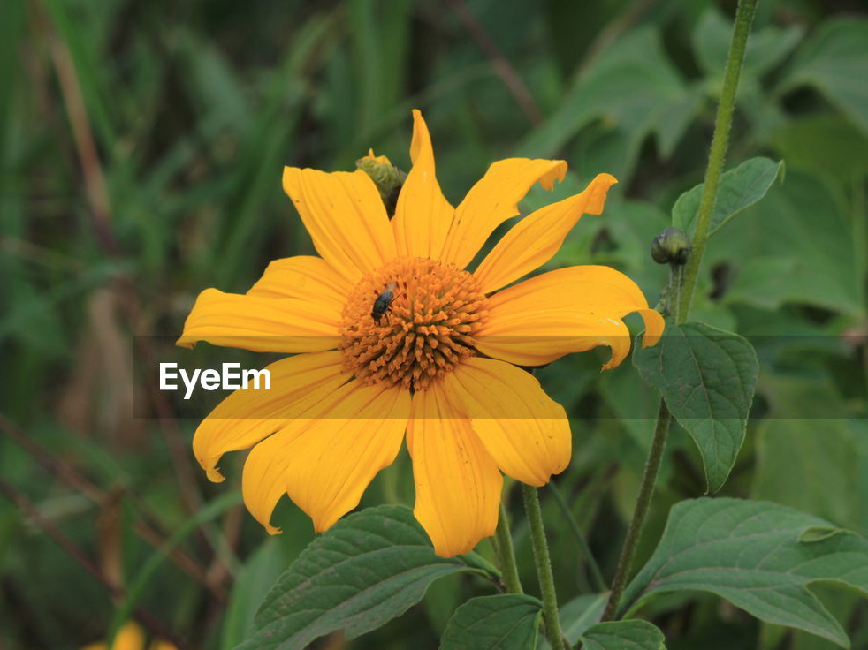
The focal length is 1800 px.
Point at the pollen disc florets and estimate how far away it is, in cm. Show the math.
Pixel: (411, 322)
Endpoints: (343, 359), (478, 286)
Span in pixels = √((478 - 343)² + (359 - 286)²) = 153 px
Physical span ≈ 3.0 cm
Distance from the camera = focal length · physical span / span in pixels = 1800 · 3.0 / 153 = 35.3 cm
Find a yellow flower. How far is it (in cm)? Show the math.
Pixel: (412, 345)
Endpoints: (205, 467), (612, 182)
Span in pixels = √((612 - 205)² + (467 - 182)²) = 497 px
Physical span ≈ 9.7 cm
Distance from the camera = focal length · physical span / span in pixels = 1800 · 9.7 / 497 = 35.1 cm
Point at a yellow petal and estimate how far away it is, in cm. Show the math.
Pixel: (566, 317)
Endpoints: (475, 333), (654, 310)
Span in pixels = √((654 - 475)² + (333 - 310)²) = 180 px
Physical span ≈ 3.3 cm
Distance from the camera = focal length · physical span / span in pixels = 1800 · 3.3 / 180 = 33.0 cm
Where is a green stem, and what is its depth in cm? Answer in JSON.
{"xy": [556, 623], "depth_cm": 33.8}
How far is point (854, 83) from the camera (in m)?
0.564
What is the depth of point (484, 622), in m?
0.333
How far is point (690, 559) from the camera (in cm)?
35.6
